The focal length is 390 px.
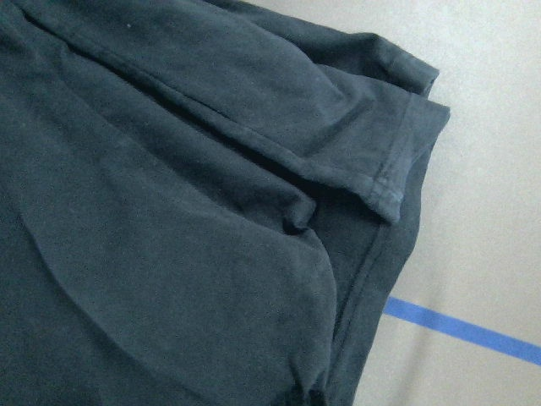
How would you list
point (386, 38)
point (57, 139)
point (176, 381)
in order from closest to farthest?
point (176, 381)
point (57, 139)
point (386, 38)

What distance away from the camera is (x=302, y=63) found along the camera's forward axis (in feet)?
0.700

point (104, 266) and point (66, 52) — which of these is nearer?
point (104, 266)

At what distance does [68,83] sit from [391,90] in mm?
176

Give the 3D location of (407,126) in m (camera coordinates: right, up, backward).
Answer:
(0.072, 0.040, -0.206)

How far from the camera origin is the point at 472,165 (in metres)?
0.224

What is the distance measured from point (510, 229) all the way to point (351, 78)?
0.409 ft

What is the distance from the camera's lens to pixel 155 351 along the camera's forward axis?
0.590ft

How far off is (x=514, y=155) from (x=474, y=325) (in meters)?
0.100

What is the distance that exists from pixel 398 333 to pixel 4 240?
0.690 ft

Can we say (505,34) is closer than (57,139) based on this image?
No

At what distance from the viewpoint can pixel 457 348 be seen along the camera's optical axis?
214mm

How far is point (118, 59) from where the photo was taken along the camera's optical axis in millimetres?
214

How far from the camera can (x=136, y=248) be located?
0.611 ft

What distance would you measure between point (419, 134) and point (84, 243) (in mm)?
179

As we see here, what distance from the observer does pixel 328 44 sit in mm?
222

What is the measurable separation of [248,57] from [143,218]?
10.3 centimetres

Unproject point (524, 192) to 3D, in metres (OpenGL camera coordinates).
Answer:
(0.145, 0.005, -0.224)

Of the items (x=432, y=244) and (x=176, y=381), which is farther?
(x=432, y=244)

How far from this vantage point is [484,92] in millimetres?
229

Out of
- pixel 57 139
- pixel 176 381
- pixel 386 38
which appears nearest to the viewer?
pixel 176 381

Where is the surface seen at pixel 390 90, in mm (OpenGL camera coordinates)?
(66, 61, -215)

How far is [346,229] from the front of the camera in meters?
0.202
